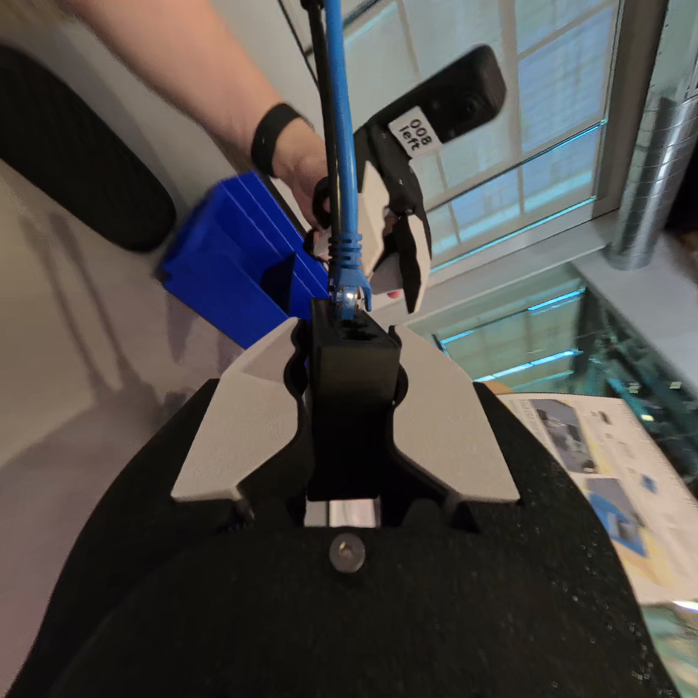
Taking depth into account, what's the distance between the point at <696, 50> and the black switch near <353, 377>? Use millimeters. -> 2807 mm.
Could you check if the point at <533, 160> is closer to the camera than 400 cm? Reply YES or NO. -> YES.
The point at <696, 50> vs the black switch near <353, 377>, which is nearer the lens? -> The black switch near <353, 377>.
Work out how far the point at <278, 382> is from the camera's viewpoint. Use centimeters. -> 8.9 cm.
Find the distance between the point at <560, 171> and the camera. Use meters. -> 2.821 m.
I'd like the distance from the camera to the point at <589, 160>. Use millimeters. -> 2756 mm.
